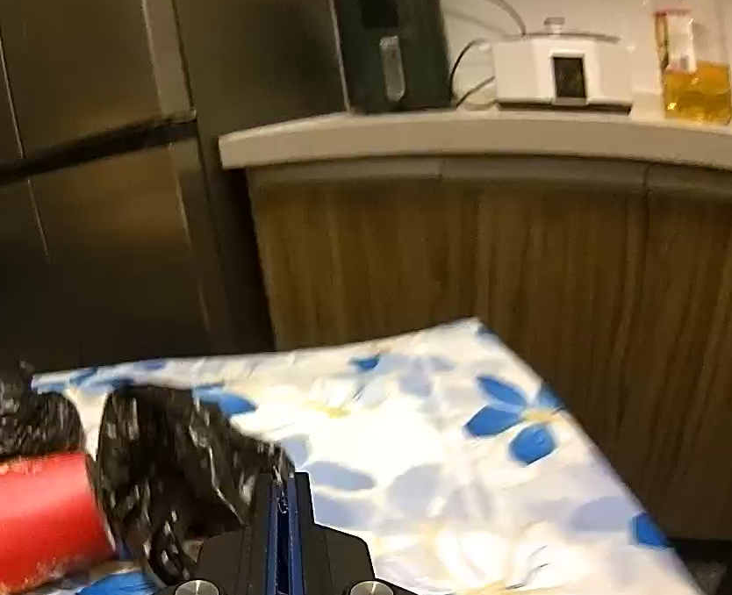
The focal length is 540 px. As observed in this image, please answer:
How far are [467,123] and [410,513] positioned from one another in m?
0.570

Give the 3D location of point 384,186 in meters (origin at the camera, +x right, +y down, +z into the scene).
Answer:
(0.030, -0.165, 0.785)

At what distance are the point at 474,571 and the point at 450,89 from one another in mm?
1021

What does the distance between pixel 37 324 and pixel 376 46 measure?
905mm

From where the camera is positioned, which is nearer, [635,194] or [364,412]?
[364,412]

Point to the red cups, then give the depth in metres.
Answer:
(8,530), 0.177 metres

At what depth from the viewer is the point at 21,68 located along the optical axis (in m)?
0.748

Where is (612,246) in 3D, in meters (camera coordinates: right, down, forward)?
(0.348, -0.079, 0.696)

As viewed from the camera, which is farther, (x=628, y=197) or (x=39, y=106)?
(x=39, y=106)

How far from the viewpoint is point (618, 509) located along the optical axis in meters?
0.251

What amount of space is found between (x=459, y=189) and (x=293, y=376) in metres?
0.437

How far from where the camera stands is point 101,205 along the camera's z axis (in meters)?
0.803

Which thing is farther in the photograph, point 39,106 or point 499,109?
point 499,109

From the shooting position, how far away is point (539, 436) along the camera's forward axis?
1.051 feet

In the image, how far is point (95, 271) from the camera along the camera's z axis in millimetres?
865

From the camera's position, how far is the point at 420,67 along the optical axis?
0.988m

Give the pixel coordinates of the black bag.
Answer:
(175, 469)

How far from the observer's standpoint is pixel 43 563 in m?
0.181

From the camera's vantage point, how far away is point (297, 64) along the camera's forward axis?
106.3 cm
